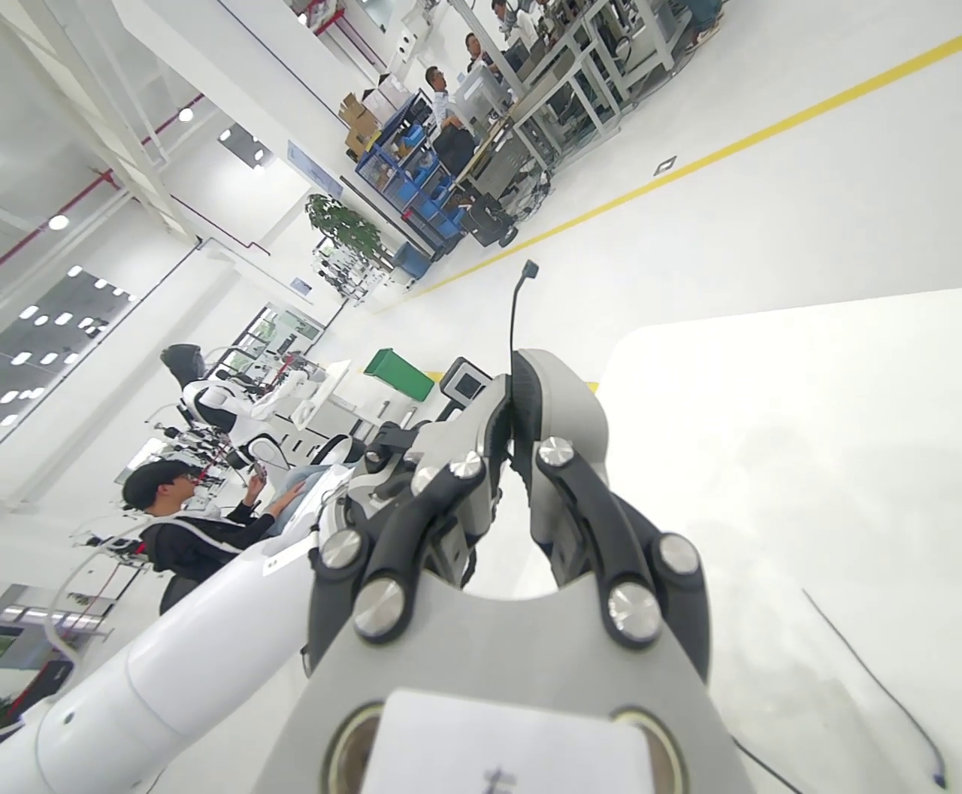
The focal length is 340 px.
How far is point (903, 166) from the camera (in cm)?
110.9
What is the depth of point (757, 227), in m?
1.397
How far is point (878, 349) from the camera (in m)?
0.314
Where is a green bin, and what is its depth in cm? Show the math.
Pixel: (388, 368)
Opposite edges: (373, 358), (431, 389)
Size in pixels = sqrt((431 - 373)^2 + (389 - 358)^2) = 66 px
True size: about 48.4 cm
Distance = focal length * true size / size in pixels = 340 * 48.4 / 66 = 249.3 cm
